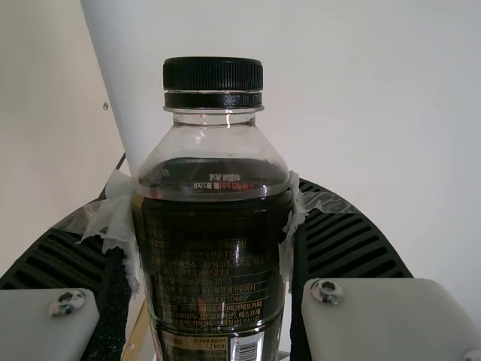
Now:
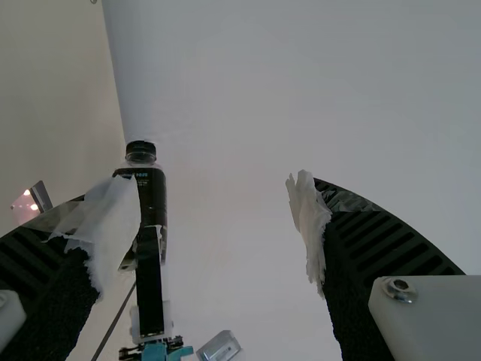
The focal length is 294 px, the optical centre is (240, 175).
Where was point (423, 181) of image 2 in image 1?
[436, 59]
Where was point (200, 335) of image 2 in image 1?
hidden
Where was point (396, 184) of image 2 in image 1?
[403, 62]
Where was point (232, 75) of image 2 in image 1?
out of view
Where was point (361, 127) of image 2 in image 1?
out of view
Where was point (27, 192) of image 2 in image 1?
out of view
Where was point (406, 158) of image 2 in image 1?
[422, 26]
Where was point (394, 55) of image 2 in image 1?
out of view
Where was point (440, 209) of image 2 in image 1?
[447, 95]
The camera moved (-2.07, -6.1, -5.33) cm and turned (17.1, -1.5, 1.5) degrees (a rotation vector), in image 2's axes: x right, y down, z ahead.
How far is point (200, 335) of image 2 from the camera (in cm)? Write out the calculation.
In image 1: hidden, so can't triangulate
Depth ≈ 97.9 cm
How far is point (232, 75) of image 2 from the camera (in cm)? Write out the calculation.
In image 1: out of view, so can't triangulate
Depth ≈ 51.4 cm
